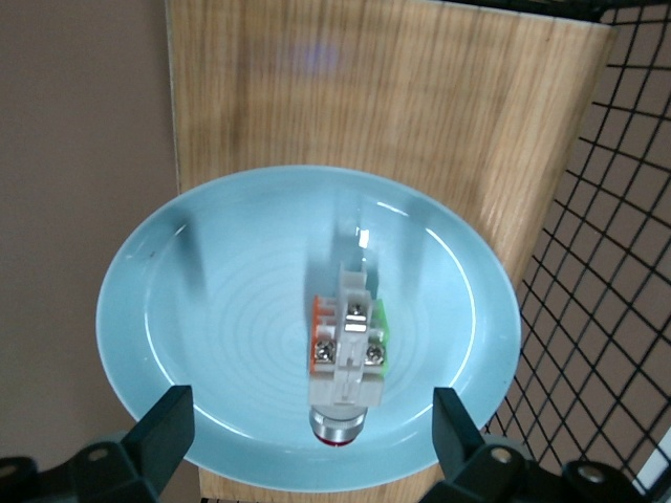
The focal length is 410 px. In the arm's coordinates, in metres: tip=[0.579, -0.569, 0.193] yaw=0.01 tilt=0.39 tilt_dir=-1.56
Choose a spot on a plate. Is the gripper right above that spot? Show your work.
Plate: pixel (210, 314)
Where the gripper would land: (313, 405)
Offset right in the image ≈ -0.050 m
Offset up in the image ≈ 0.018 m
Image right, in the arm's axes = (cos(yaw), sin(yaw)) = (cos(0.01), sin(0.01)) = (1.000, 0.010)
Image up, in the arm's axes = (-sin(yaw), cos(yaw)) = (-0.010, 1.000)
Move = offset right × image right + offset up × image up = -0.050 × (1.000, 0.010) + 0.018 × (-0.010, 1.000) = (-0.050, 0.017) m
Goal = tip + move = (0.579, -0.569) + (-0.050, 0.017) = (0.529, -0.552) m
Distance to move = √((-0.050)² + 0.017²) = 0.053 m
Lined up (within 0.02 m)? 0.053 ≥ 0.02, so no
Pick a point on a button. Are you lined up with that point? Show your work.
Button: pixel (343, 362)
Where the gripper would land: (313, 405)
Offset right in the image ≈ 0.012 m
Offset up in the image ≈ 0.024 m
Image right, in the arm's axes = (cos(yaw), sin(yaw)) = (cos(0.01), sin(0.01)) = (1.000, 0.010)
Image up, in the arm's axes = (-sin(yaw), cos(yaw)) = (-0.010, 1.000)
Move = offset right × image right + offset up × image up = 0.012 × (1.000, 0.010) + 0.024 × (-0.010, 1.000) = (0.012, 0.024) m
Goal = tip + move = (0.579, -0.569) + (0.012, 0.024) = (0.591, -0.545) m
Distance to move = √(0.012² + 0.024²) = 0.027 m
Lined up (within 0.02 m)? 0.027 ≥ 0.02, so no
